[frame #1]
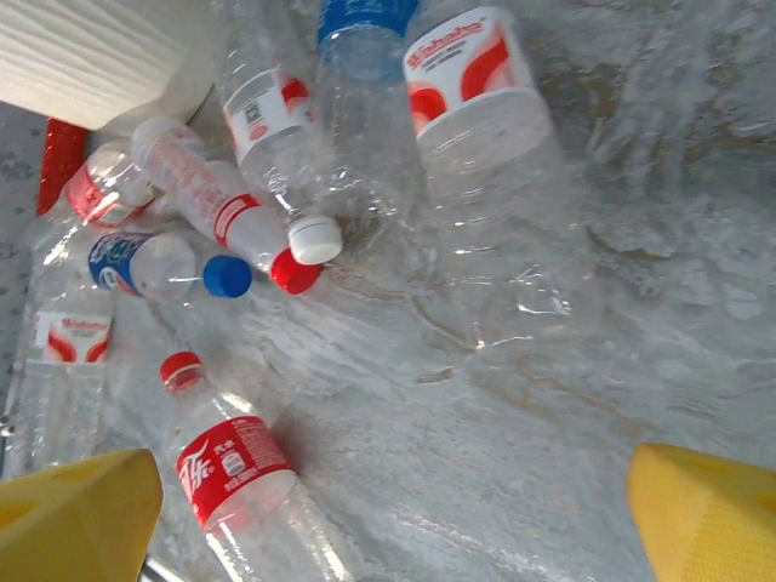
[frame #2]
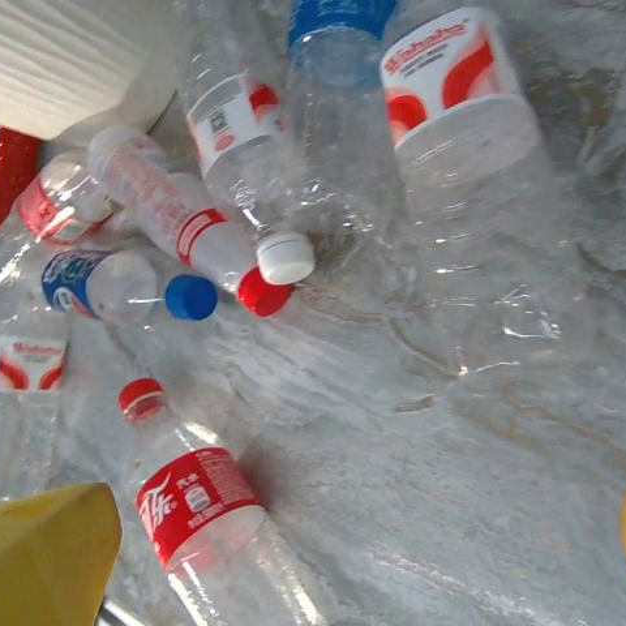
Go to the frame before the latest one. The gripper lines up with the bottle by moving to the left.
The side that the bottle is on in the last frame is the left.
